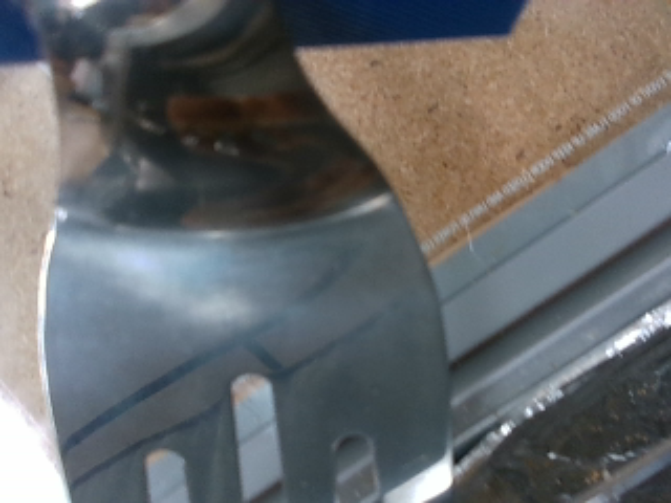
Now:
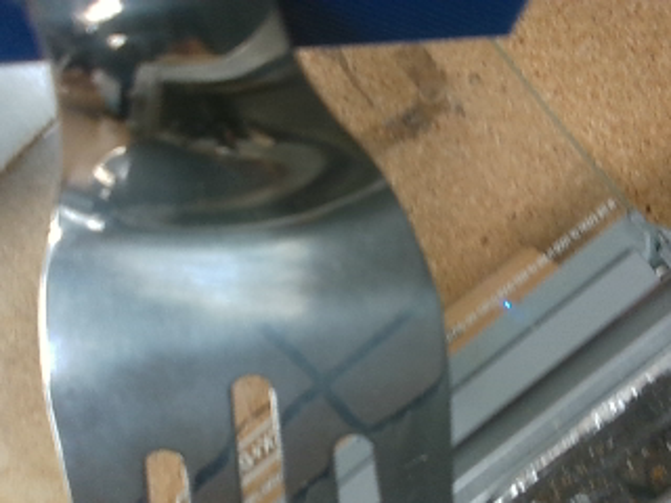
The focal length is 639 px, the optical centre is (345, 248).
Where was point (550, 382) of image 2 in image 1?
[588, 282]
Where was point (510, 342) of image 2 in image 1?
[541, 230]
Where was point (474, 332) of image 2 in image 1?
[497, 215]
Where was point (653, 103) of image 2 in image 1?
out of view
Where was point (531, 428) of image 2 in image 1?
[558, 334]
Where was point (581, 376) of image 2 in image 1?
[630, 274]
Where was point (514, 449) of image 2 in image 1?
[534, 358]
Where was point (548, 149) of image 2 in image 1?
[605, 48]
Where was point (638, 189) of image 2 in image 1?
out of view
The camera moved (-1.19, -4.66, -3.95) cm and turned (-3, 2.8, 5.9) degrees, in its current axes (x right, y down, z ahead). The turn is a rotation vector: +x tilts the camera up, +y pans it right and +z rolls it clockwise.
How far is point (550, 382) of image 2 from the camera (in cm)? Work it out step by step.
Same point in image 1: (588, 282)
Lens distortion: small
With the camera's turn undone = (588, 282) rotated by (3, -2.8, -5.9) degrees = (553, 225)
Parallax in y = 225 − 382 = -157 px
Pixels from centre = 225 − 248 = -23 px
Depth = (focal length × move down − pixels from centre × move ahead) ÷ parallax = (639 × (-4.66) − (-23) × (-3.95)) ÷ (-157) = (-2977.74 − 90.85) ÷ (-157) = -3068.59 ÷ (-157) = 19.5 cm
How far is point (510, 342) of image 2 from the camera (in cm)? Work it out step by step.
Same point in image 1: (541, 230)
Lens distortion: small
With the camera's turn undone = (541, 230) rotated by (3, -2.8, -5.9) degrees = (503, 179)
Parallax in y = 179 − 342 = -163 px
Pixels from centre = 179 − 248 = -69 px
Depth = (focal length × move down − pixels from centre × move ahead) ÷ parallax = (639 × (-4.66) − (-69) × (-3.95)) ÷ (-163) = (-2977.74 − 272.55) ÷ (-163) = -3250.29 ÷ (-163) = 19.9 cm
